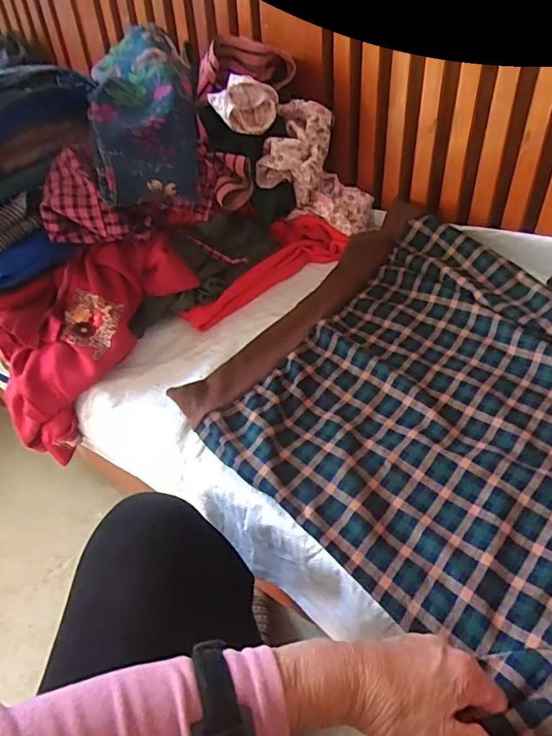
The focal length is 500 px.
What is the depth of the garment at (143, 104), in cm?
64.2
